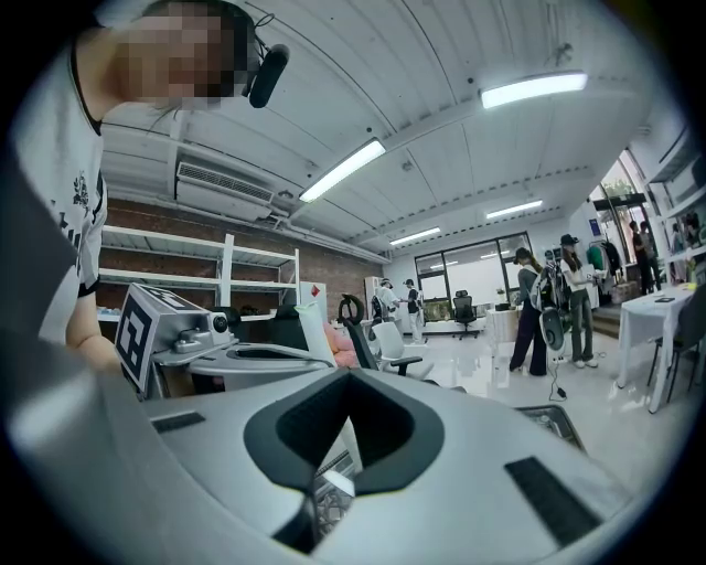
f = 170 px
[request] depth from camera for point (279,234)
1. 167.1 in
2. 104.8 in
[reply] 2
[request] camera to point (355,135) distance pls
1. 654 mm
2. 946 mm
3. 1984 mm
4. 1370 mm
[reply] 4
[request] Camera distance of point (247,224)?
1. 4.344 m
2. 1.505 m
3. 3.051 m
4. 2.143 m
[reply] 4
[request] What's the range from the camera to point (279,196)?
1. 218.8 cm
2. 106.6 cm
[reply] 1
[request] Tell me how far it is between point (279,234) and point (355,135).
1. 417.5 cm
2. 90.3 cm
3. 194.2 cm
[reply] 3
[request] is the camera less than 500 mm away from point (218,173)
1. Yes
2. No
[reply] 2
